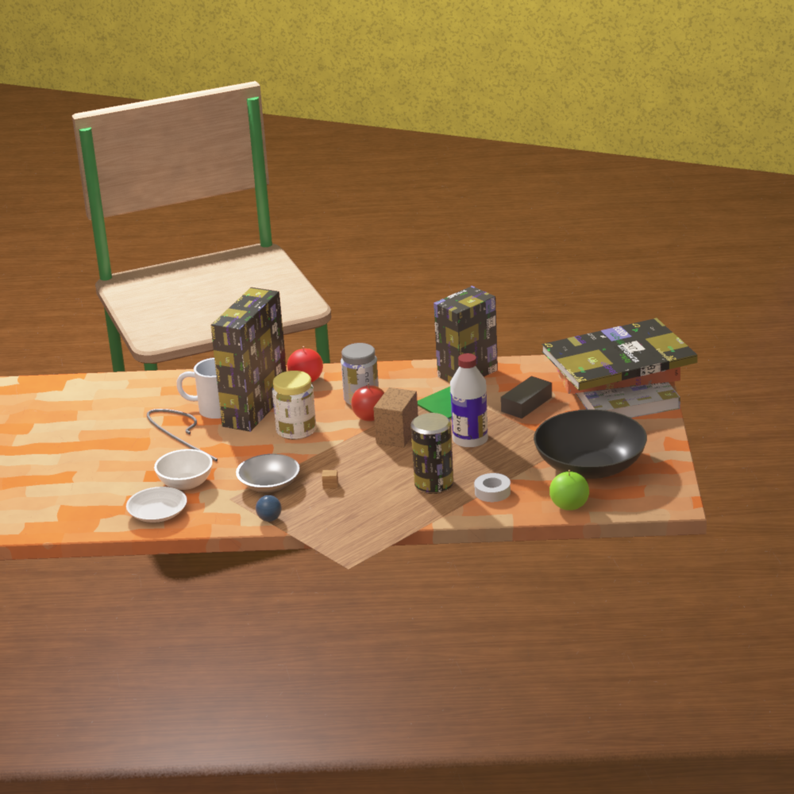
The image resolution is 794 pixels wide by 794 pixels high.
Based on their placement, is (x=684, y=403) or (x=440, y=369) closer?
(x=440, y=369)

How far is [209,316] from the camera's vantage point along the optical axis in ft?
13.671

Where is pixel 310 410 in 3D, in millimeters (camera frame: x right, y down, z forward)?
(-152, 24, 3373)

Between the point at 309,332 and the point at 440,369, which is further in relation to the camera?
the point at 309,332

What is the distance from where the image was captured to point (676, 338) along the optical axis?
348.2 cm

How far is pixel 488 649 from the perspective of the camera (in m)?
3.845

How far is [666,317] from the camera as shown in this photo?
16.542 ft

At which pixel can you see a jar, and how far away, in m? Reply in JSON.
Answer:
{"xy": [358, 368], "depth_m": 3.435}

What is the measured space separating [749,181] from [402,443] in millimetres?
2748

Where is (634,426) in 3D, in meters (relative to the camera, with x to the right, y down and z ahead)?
(0.403, 0.050, 3.280)

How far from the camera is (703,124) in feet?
19.195

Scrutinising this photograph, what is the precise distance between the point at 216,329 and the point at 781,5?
2.832 metres

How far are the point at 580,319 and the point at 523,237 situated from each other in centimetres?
54.2

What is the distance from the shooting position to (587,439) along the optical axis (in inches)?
130.56

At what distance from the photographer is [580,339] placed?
349.9cm

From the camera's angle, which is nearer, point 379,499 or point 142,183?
point 379,499

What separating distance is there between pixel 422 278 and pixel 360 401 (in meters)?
1.958

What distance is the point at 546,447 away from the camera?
3.279 m
